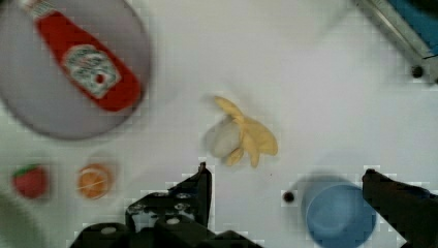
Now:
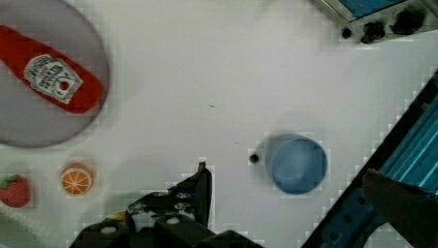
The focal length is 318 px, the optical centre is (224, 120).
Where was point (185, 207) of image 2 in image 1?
on the gripper
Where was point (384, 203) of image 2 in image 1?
on the gripper
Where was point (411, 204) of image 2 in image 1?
on the gripper
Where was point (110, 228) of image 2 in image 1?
on the gripper
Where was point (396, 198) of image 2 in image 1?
on the gripper
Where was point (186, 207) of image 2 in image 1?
on the gripper
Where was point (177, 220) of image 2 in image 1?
on the gripper
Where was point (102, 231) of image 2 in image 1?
on the gripper
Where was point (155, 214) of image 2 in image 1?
on the gripper
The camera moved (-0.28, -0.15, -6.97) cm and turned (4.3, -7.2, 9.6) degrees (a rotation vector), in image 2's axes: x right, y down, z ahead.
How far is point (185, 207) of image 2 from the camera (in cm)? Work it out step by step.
Match in image 1: it moves with the camera, so can't triangulate
Estimated depth ≈ 11.4 cm
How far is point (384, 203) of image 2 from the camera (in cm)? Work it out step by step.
Match in image 1: it moves with the camera, so can't triangulate
Estimated depth ≈ 15.2 cm
